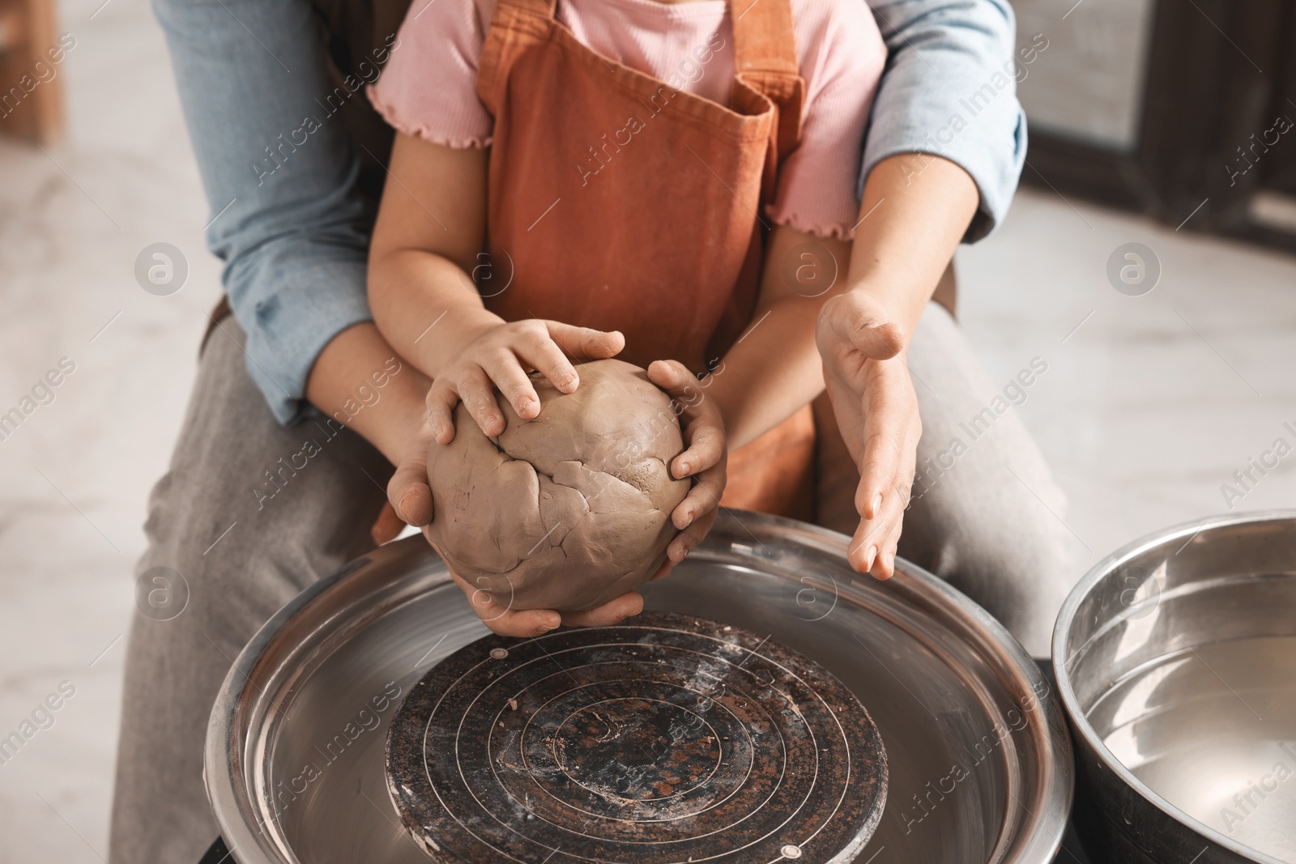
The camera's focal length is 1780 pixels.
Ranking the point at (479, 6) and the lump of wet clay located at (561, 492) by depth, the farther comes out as the point at (479, 6).
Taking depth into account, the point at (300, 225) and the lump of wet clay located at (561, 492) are 0.42 m apart.
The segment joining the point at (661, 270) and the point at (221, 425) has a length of 0.34 m.
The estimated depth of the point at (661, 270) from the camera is 1.18 m.
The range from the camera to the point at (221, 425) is 1.27 m.
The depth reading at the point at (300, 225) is 1.30 m.
